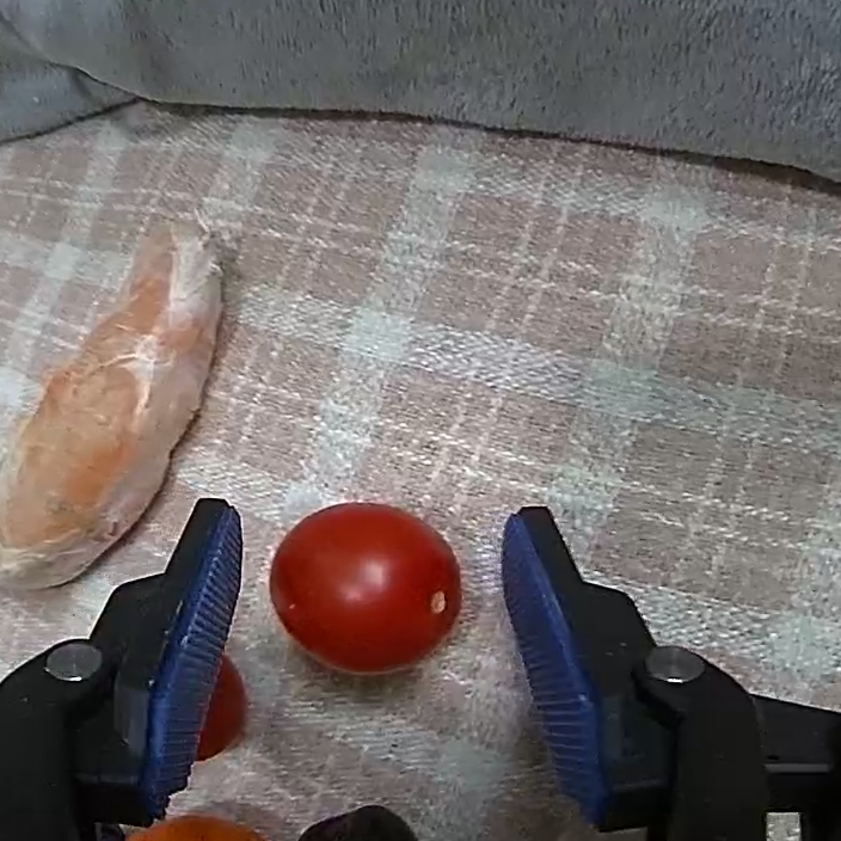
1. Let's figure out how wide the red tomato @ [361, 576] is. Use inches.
1.2in
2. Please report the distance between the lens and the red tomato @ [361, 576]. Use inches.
4.4in
